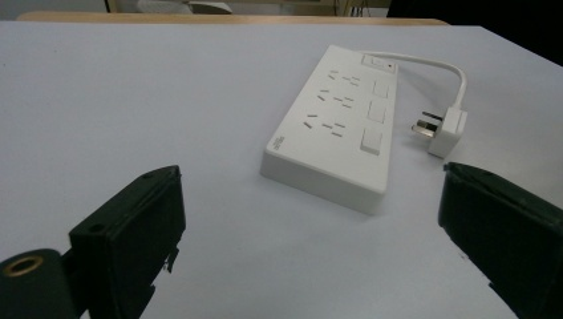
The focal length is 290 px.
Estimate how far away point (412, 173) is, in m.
0.239
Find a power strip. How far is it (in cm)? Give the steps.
Position in the image: (332, 120)
Edges: (293, 106), (391, 142)
Span in pixels = √((391 − 293)² + (142 − 106)²) = 104 px
Actual span ≈ 8.3 cm
Distance = focal length × actual span / span in pixels = 290 × 8.3 / 104 = 23.1 cm
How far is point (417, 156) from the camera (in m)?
0.256
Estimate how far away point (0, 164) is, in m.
0.184
